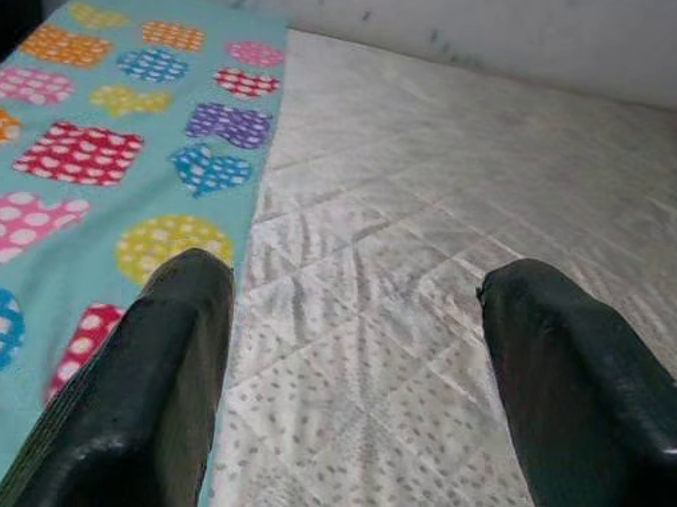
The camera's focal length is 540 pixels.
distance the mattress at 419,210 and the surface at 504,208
~16.8 cm

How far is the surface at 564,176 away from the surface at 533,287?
~110.1 cm

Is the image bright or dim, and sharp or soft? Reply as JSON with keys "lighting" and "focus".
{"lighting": "dim", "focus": "soft"}

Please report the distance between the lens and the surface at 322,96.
~111.1 cm

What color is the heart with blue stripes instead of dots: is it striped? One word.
Dotted

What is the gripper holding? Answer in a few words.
Nothing

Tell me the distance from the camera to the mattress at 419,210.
~86.3 cm

